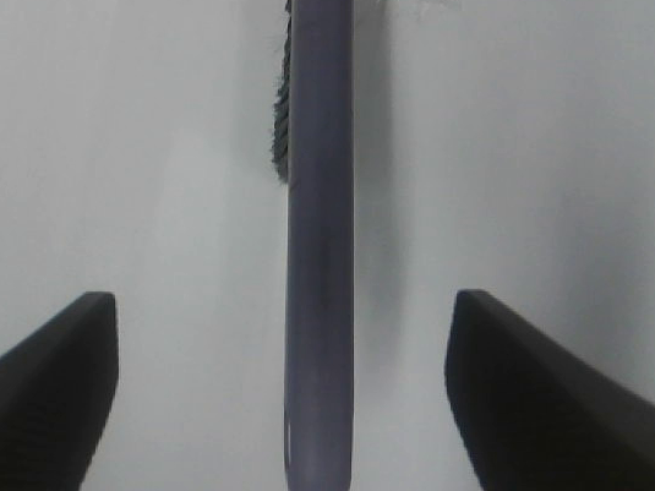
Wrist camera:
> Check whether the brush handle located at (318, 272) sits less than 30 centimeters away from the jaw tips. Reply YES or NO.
YES
